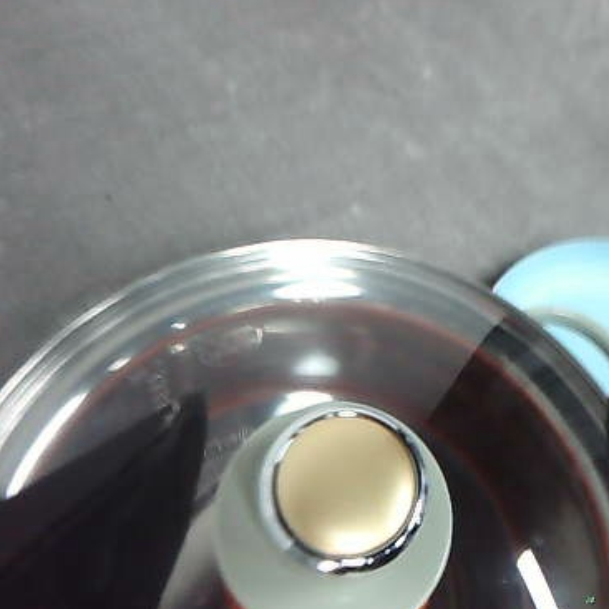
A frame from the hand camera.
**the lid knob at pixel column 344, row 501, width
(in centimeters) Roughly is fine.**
4 cm

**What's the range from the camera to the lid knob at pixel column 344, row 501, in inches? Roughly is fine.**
8 in

